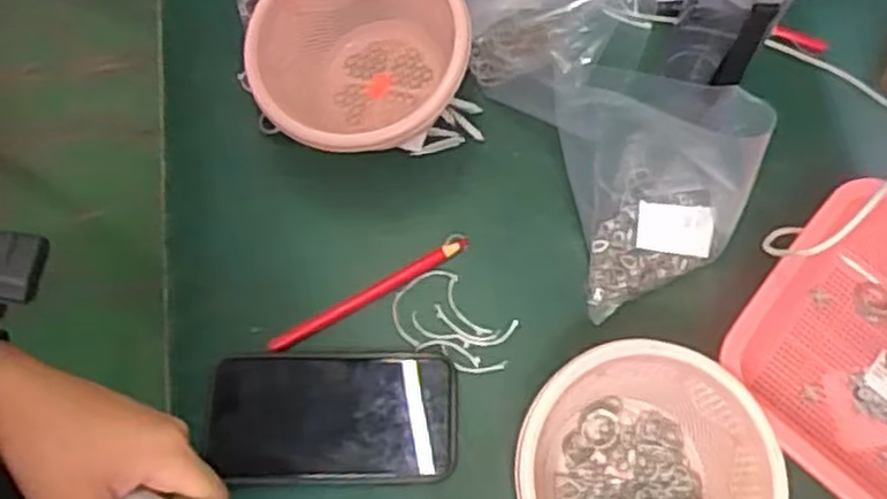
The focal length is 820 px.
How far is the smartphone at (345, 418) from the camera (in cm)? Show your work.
Edge pixels: (207, 420), (456, 418)
Real span parallel to the image plane ~ 16.0 cm
Span in the image = sqrt((456 - 207)**2 + (420 - 418)**2) = 249 px
Distance from the camera = focal length * real span / span in the image = 820 * 16.0 / 249 = 52.7 cm
